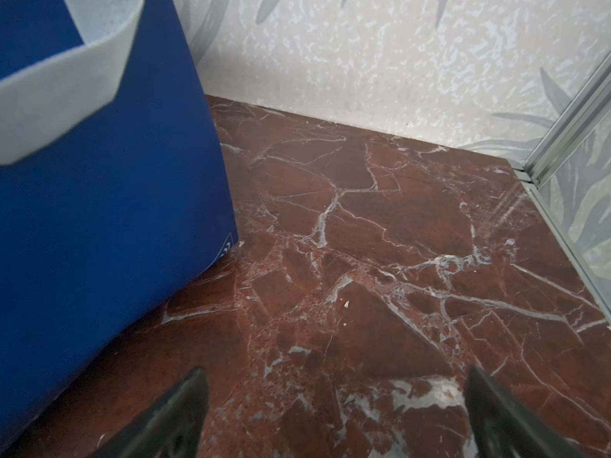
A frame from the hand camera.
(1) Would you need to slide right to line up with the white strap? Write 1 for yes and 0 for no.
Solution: 0
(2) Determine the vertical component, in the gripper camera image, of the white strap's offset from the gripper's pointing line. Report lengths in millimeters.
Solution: Up 85 mm
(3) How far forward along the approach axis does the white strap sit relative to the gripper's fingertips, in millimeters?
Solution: About 23 mm
